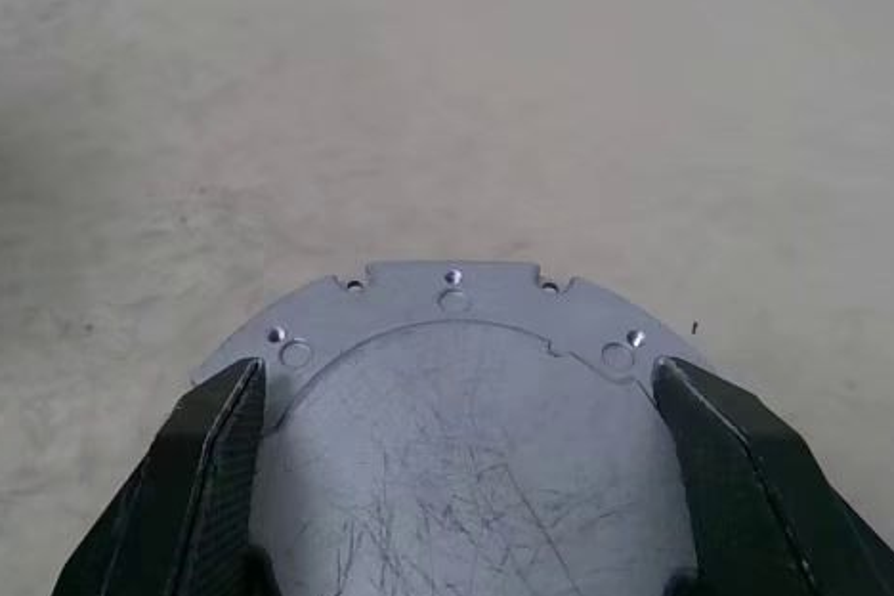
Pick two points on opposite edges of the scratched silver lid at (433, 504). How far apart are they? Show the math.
Actual size ≈ 5.3 cm
Edges: (253, 517), (680, 487)
Apparent size = √((680 - 253)² + (517 - 487)²) = 428 px
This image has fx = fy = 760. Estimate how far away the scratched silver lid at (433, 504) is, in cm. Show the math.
Depth = focal length · actual size / apparent size = 760 · 5.3 / 428 = 9.4 cm
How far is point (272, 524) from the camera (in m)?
0.092
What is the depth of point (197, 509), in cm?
7.4
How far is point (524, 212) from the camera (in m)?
0.157
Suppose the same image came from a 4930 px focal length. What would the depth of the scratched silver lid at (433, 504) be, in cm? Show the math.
Depth = focal length · actual size / apparent size = 4930 · 5.3 / 428 = 61.0 cm
